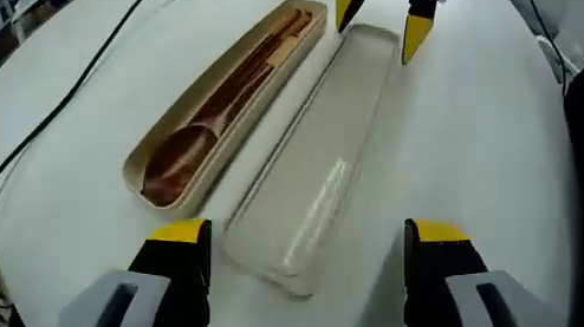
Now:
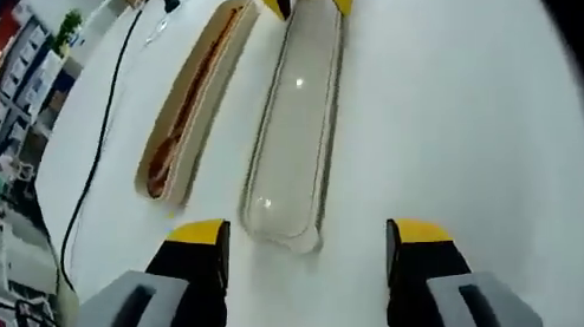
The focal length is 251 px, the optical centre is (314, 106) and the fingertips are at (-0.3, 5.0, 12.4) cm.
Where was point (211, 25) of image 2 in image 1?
[272, 15]
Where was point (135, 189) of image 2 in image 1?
[120, 175]
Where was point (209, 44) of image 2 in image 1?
[265, 35]
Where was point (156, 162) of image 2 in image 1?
[163, 155]
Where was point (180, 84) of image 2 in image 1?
[219, 66]
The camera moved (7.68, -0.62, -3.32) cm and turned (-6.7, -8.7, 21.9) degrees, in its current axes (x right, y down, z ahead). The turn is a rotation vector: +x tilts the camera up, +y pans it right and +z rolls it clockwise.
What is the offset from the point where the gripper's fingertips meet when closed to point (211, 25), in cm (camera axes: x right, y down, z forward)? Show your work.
In image 1: (272, 15)
Lens distortion: too large to triangulate
Estimated depth ≈ 26.1 cm
Right of the camera ≈ -11.9 cm
Down from the camera ≈ -9.4 cm
Offset = (right, down, depth) - fingertips = (-11.9, -9.4, 26.1) - (-0.3, 5.0, 12.4) = (-11.6, -14.4, 13.7) cm
If I closed now, would that point be between the fingertips? no
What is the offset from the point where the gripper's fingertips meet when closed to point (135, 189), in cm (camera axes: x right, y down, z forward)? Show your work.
In image 1: (120, 175)
Lens distortion: too large to triangulate
Estimated depth ≈ 16.5 cm
Right of the camera ≈ -15.3 cm
Down from the camera ≈ 7.1 cm
Offset = (right, down, depth) - fingertips = (-15.3, 7.1, 16.5) - (-0.3, 5.0, 12.4) = (-15.0, 2.1, 4.1) cm
If I closed now, would that point be between the fingertips? no
